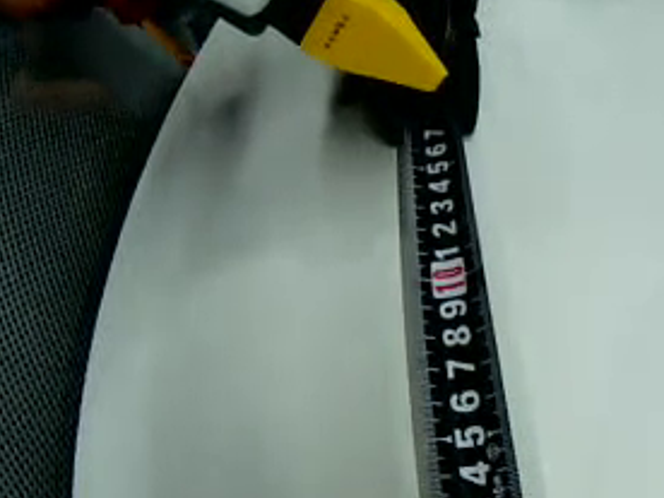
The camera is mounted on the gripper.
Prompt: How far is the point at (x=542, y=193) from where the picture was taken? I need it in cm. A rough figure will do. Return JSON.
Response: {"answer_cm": 18}

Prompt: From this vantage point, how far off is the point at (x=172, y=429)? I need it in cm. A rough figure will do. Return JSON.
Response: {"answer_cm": 17}

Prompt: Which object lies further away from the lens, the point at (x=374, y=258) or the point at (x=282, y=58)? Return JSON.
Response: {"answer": "point at (x=282, y=58)"}

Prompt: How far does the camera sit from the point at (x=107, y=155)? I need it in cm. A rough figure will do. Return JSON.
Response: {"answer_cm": 28}

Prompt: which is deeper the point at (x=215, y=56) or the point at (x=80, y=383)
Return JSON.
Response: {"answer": "point at (x=215, y=56)"}

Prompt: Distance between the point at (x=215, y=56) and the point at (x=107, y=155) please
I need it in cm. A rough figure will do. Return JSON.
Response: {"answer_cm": 10}

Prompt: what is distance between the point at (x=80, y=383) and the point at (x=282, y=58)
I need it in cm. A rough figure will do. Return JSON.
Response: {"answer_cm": 21}

